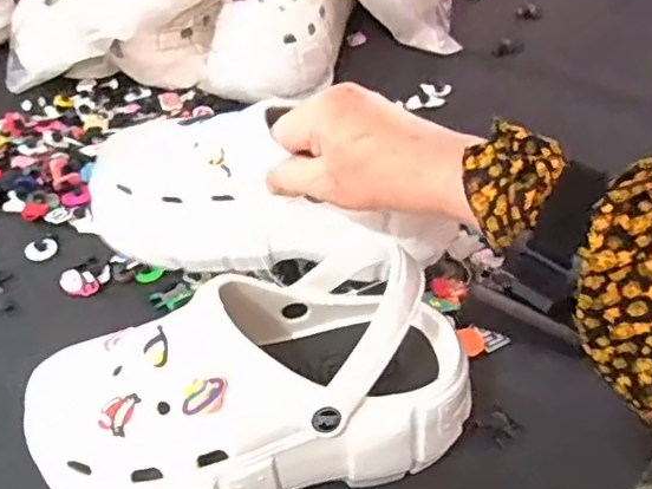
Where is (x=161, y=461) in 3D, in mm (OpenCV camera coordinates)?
(-86, 113, 345)

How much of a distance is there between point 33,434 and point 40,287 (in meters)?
0.193

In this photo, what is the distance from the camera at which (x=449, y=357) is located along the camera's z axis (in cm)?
39.1

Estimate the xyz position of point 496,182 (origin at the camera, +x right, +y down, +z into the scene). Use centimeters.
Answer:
(7.9, -2.8, 33.6)

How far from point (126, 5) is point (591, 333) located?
0.499m

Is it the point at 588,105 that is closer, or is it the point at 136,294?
the point at 136,294

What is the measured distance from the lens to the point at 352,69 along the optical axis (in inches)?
31.41

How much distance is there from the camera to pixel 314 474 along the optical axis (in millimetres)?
373

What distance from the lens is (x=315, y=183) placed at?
39.2 centimetres

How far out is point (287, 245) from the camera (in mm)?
465

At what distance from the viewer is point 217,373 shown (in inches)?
13.36

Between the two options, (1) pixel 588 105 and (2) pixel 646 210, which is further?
(1) pixel 588 105

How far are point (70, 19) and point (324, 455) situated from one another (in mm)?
508

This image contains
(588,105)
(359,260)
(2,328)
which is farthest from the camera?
(588,105)

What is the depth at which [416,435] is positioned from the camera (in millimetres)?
370

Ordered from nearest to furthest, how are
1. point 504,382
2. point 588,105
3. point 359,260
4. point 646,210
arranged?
point 646,210
point 359,260
point 504,382
point 588,105

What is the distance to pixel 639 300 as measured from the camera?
0.323m

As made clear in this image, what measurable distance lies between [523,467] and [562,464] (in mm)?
22

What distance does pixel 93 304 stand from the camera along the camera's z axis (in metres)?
0.517

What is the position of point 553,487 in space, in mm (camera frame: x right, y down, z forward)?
(131, 142, 404)

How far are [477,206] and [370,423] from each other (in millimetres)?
125

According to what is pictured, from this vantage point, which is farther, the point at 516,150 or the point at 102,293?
the point at 102,293

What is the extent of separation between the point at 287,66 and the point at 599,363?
0.461 meters
